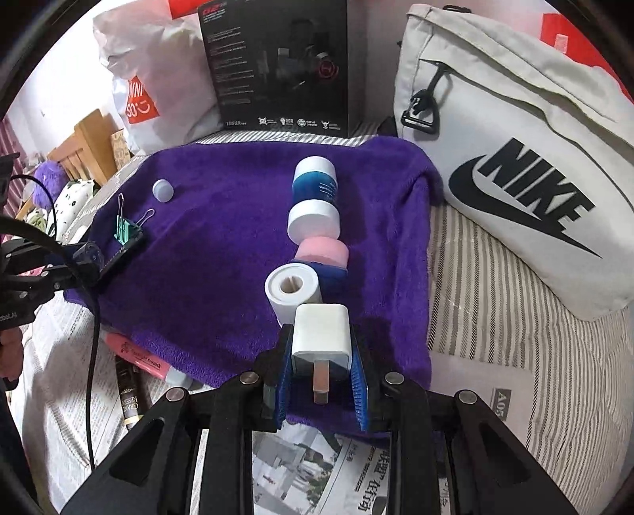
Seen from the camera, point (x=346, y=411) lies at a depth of 4 in.
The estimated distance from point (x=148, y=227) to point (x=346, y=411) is 10 in.
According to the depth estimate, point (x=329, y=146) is 8 in from the camera.
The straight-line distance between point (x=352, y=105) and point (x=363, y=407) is 13 in.
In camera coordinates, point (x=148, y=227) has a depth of 8 in.
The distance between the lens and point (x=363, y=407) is 3 in.
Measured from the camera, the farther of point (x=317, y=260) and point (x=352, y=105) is point (x=352, y=105).
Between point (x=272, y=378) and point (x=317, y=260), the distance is 3 in.
